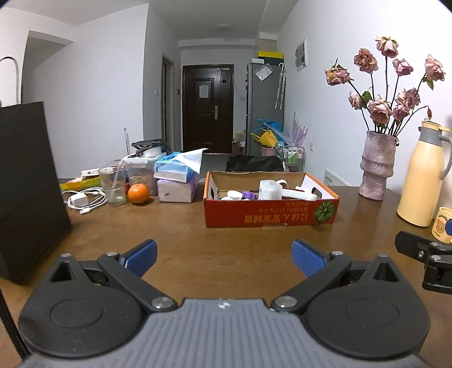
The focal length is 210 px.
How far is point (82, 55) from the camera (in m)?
2.15
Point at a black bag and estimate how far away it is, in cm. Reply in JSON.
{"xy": [237, 164], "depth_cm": 169.5}
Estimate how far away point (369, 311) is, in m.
0.04
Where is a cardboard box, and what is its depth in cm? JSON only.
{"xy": [289, 212], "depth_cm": 46.2}
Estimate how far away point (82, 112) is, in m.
2.46
